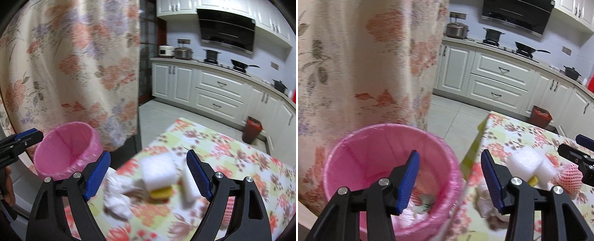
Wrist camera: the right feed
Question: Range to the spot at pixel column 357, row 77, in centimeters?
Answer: 23.8

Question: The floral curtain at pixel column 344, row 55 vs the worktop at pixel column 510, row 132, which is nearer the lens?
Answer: floral curtain

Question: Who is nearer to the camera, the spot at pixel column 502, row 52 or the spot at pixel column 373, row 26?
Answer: spot at pixel column 373, row 26

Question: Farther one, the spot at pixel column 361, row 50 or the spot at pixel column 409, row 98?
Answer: spot at pixel column 409, row 98

